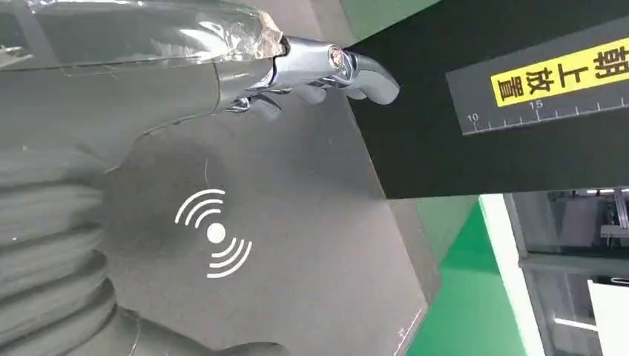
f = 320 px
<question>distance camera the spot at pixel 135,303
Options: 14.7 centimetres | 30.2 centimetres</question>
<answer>14.7 centimetres</answer>
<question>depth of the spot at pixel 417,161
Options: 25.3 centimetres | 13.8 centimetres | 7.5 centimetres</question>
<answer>25.3 centimetres</answer>
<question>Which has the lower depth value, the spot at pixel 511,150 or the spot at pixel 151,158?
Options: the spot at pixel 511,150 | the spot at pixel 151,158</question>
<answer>the spot at pixel 151,158</answer>
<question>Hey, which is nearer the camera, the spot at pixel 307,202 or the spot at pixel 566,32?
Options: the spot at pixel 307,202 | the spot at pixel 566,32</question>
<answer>the spot at pixel 566,32</answer>
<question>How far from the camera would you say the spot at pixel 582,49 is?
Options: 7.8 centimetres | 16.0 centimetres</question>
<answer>16.0 centimetres</answer>
